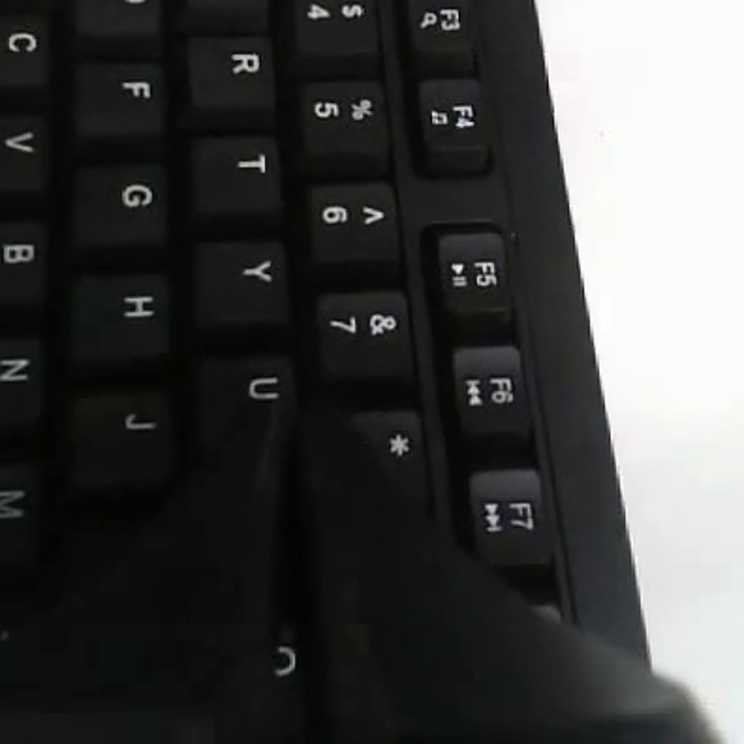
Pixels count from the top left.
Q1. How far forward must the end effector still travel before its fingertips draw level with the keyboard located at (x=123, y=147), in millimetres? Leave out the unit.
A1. 49

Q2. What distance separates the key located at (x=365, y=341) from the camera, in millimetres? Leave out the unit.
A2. 144

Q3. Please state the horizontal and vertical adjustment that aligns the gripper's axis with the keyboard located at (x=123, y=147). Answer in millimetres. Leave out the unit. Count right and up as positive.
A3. (-27, 37)

